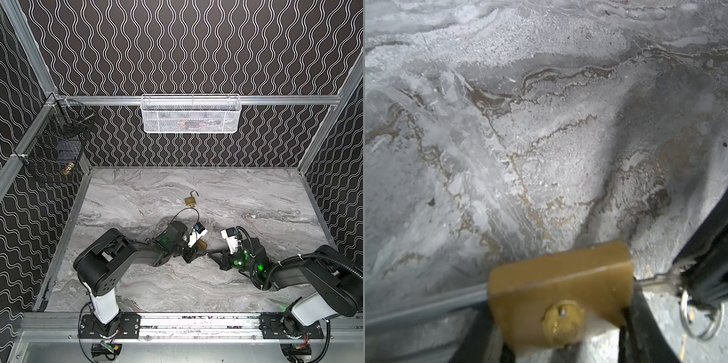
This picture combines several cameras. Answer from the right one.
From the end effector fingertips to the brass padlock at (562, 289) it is 3.7 cm.
